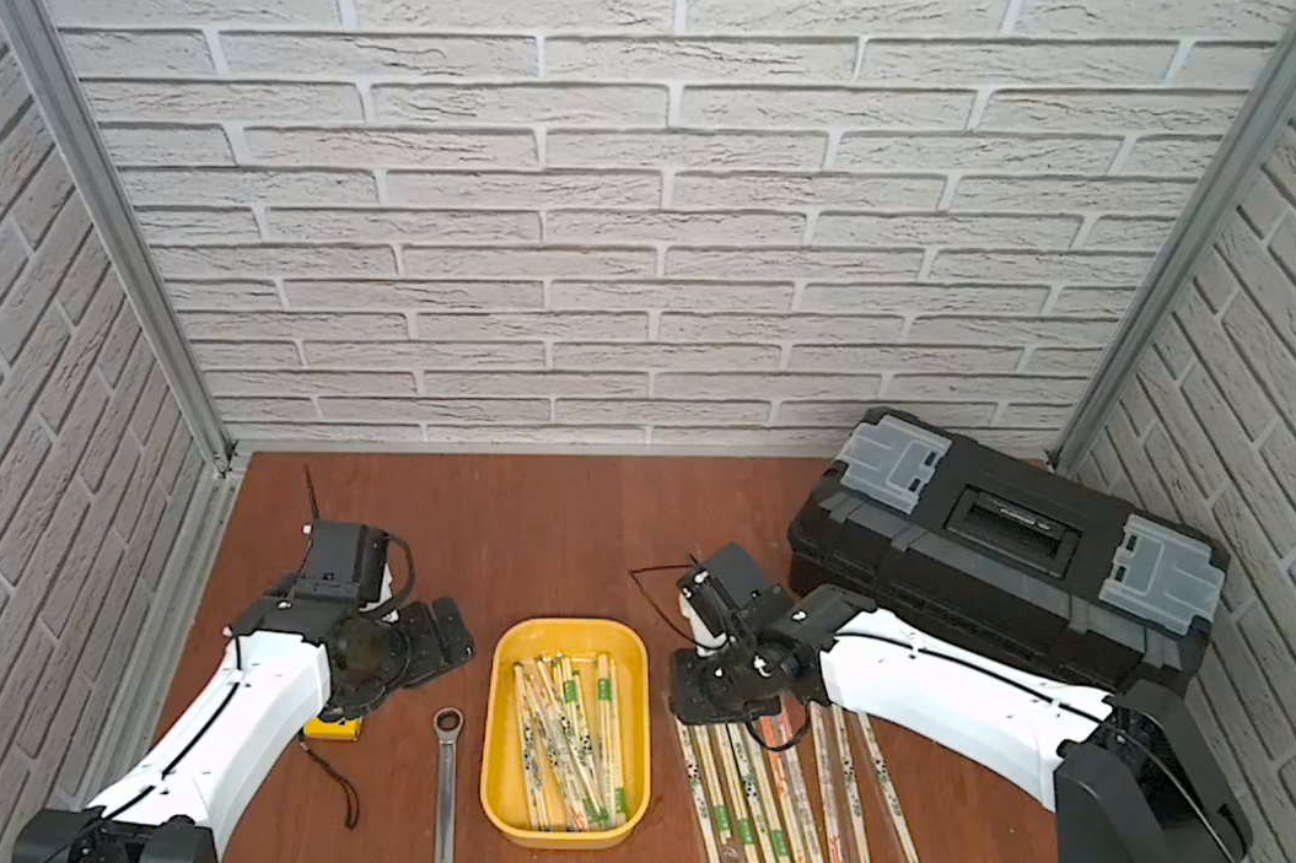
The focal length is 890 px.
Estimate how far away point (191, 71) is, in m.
0.880
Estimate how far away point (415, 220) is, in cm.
100.8
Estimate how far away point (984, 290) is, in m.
1.083
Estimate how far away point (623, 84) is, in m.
0.890
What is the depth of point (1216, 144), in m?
0.935
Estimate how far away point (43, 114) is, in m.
0.875
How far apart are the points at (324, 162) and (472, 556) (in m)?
0.475
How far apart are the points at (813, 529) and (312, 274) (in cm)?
65.9
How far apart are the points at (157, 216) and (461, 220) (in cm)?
34.1
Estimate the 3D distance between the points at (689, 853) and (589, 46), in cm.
79.7
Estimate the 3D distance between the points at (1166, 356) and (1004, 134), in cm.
35.9
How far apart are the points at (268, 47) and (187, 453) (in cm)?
55.6
